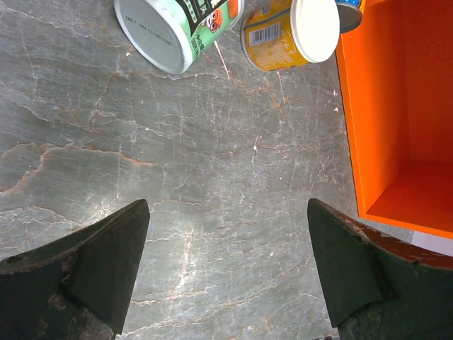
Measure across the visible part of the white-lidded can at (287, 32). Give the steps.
Actual span ≈ 9.5 cm
Edge pixels: (241, 41), (339, 23)
Apparent span = √((339 − 241)² + (41 − 23)²) = 100 px
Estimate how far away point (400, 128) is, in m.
0.554
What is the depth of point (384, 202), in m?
0.496
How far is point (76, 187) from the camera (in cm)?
20.0
